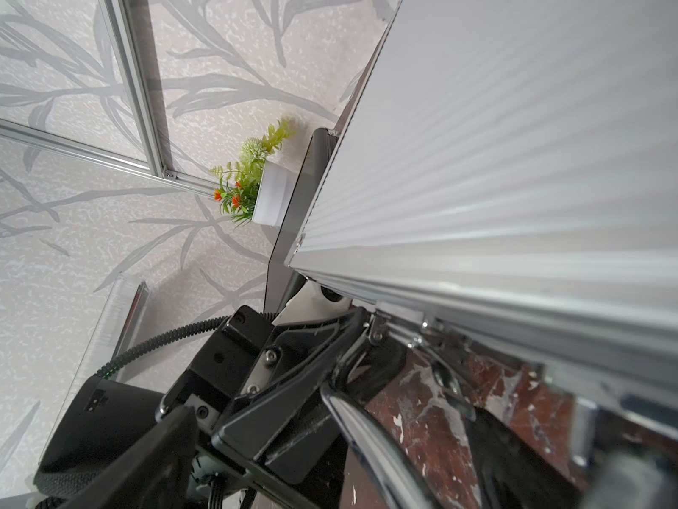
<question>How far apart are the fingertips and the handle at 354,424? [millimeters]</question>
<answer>9 mm.</answer>
